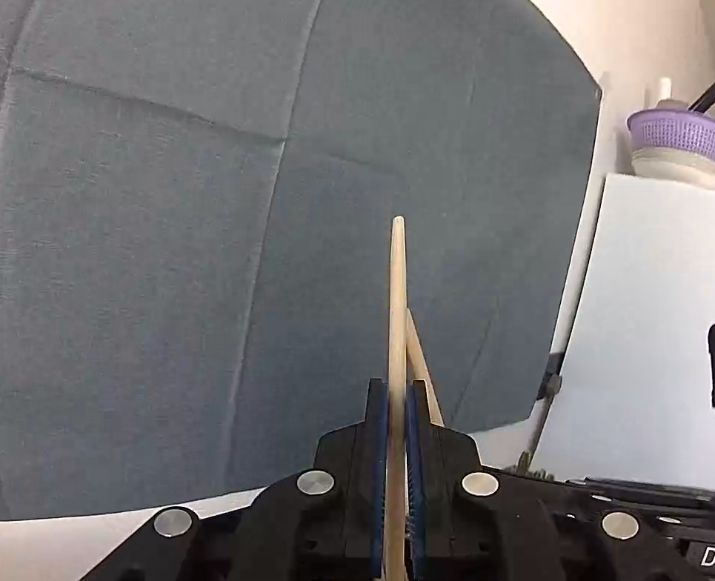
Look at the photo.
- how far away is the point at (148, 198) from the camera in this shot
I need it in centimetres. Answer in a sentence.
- I'd say 26.8 cm.
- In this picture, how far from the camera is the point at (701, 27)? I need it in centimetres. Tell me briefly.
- 132.0 cm from the camera.
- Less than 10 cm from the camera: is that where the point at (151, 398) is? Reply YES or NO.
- NO
